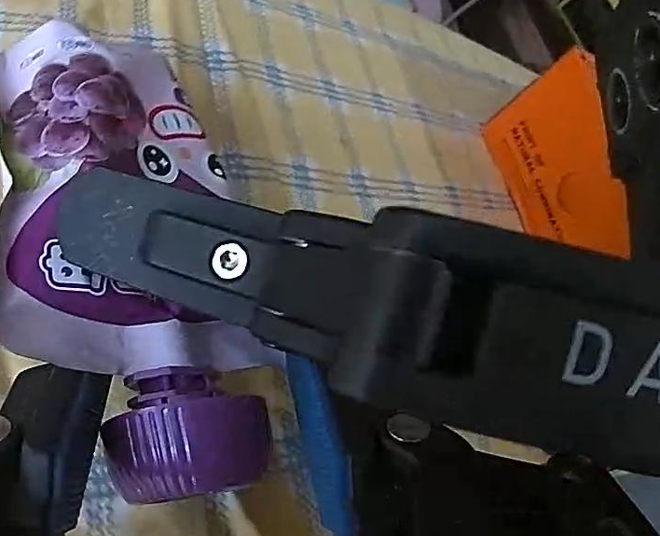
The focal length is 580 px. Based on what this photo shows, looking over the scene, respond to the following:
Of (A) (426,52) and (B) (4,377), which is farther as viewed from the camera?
(A) (426,52)

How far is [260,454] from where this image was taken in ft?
0.335

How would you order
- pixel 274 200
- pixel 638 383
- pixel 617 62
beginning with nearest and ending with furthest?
pixel 638 383, pixel 617 62, pixel 274 200

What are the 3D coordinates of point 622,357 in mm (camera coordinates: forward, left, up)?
(46, -26, -9)

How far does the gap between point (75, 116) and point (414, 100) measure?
20.4cm

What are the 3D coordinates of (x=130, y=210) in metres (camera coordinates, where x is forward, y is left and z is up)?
(0.080, 0.029, 0.008)

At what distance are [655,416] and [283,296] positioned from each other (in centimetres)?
4.3

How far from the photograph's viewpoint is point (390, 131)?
25.4 cm

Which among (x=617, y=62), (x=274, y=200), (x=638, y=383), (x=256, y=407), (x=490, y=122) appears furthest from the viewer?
(x=490, y=122)

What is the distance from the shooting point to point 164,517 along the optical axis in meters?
0.126

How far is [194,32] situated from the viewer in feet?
0.658

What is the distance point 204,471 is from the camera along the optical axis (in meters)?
0.093

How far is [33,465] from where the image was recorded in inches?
2.85

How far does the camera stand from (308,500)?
151mm

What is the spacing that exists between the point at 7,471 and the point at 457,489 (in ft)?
0.203

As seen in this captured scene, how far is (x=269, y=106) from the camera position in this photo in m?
0.210

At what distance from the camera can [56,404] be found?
0.084m

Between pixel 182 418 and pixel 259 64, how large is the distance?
16.3 centimetres

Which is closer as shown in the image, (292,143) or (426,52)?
(292,143)

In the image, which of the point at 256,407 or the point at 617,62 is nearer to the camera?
the point at 256,407

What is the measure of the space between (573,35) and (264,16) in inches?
22.12

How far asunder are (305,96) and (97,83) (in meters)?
0.124

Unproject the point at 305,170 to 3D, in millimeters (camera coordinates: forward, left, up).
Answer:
(208, 9, 36)
